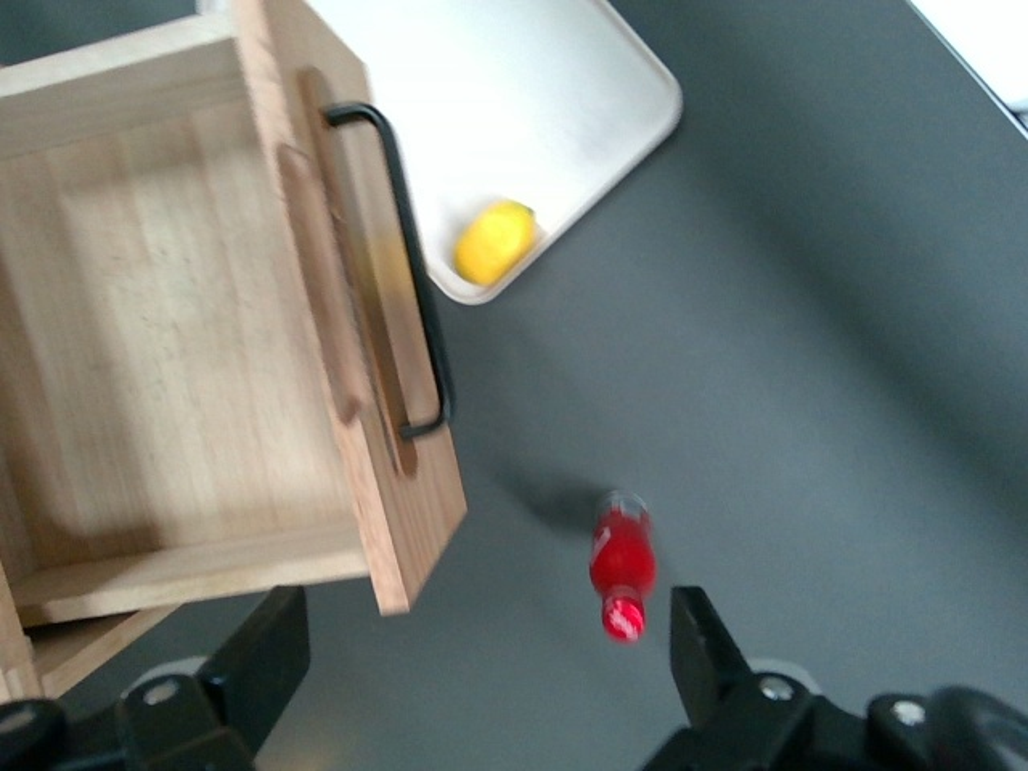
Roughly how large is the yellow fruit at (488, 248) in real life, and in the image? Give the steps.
Actual size ≈ 7.9 cm
Endpoints: (464, 276), (526, 208)
Size in pixels = √((526 - 464)² + (276 - 208)²) = 92 px
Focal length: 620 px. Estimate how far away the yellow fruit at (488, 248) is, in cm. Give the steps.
Depth = focal length · actual size / size in pixels = 620 · 7.9 / 92 = 53.2 cm
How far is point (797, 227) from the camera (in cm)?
52.8
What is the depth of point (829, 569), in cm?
57.2
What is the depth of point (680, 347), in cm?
55.8
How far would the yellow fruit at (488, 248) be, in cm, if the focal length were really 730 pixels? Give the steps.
Depth = focal length · actual size / size in pixels = 730 · 7.9 / 92 = 62.7 cm
